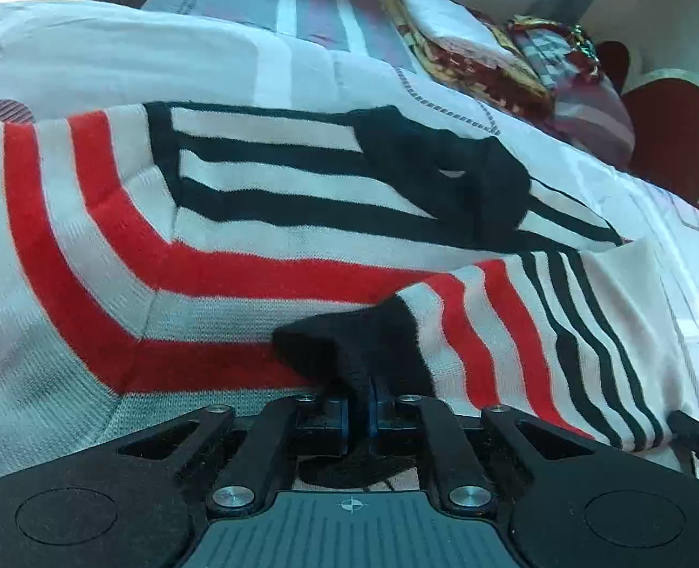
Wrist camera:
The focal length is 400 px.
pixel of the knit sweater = 244,244
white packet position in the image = Not found.
